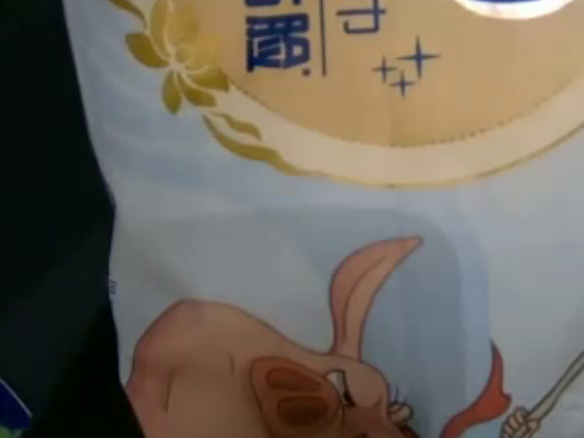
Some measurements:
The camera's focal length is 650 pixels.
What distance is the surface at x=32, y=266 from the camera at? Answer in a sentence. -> The distance from the camera to the surface at x=32, y=266 comes out to 0.366 metres.
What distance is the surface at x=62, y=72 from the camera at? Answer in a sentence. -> The distance from the camera to the surface at x=62, y=72 comes out to 0.408 metres.
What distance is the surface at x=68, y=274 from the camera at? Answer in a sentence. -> The distance from the camera to the surface at x=68, y=274 comes out to 0.361 metres.
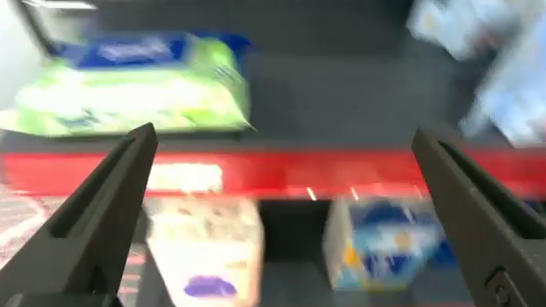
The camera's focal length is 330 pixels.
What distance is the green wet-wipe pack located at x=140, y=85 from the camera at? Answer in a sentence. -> The distance from the camera to the green wet-wipe pack located at x=140, y=85 comes out to 0.251 metres.
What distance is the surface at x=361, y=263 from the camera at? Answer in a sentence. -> The distance from the camera to the surface at x=361, y=263 comes out to 0.543 metres.
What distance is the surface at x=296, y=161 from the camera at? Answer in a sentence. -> The distance from the camera to the surface at x=296, y=161 comes out to 0.282 metres.
